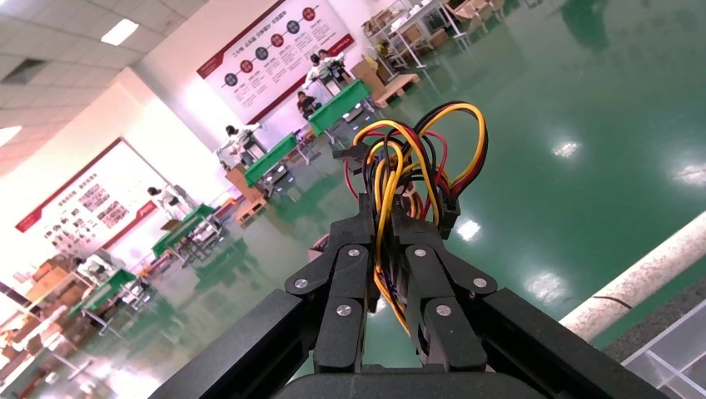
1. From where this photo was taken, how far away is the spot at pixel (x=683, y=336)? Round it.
0.32 m
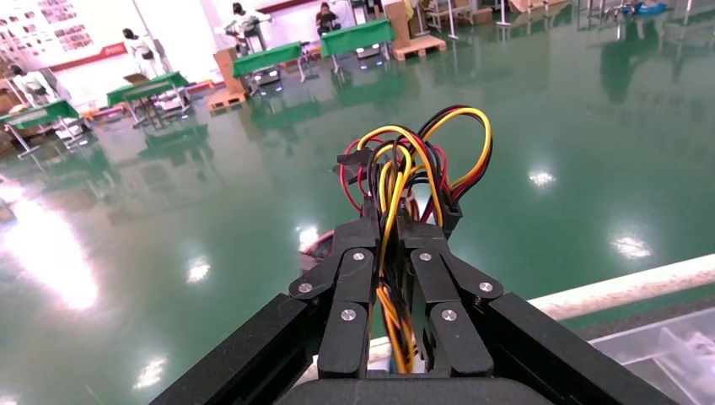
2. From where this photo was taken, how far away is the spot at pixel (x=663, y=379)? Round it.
0.36 m
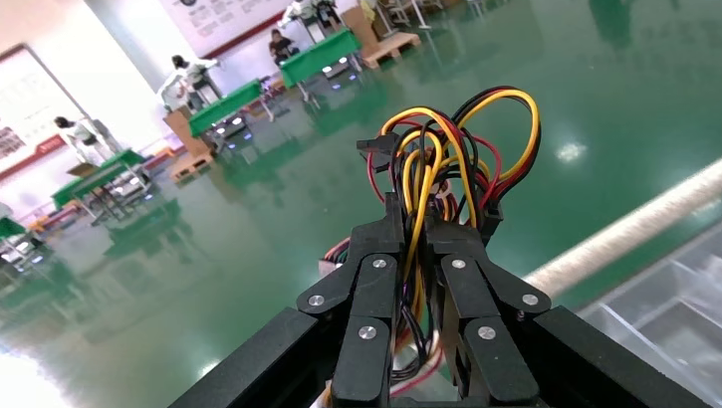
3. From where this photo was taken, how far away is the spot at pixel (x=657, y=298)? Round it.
0.38 m
